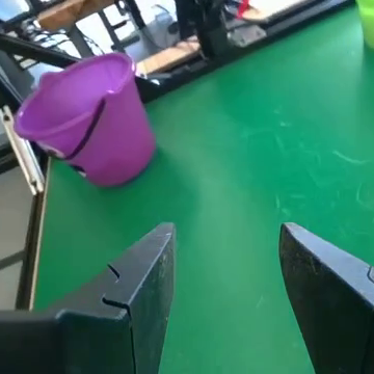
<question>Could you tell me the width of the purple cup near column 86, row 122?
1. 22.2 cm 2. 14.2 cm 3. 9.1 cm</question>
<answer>2</answer>
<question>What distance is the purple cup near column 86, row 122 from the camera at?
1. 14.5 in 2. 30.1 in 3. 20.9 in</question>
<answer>1</answer>
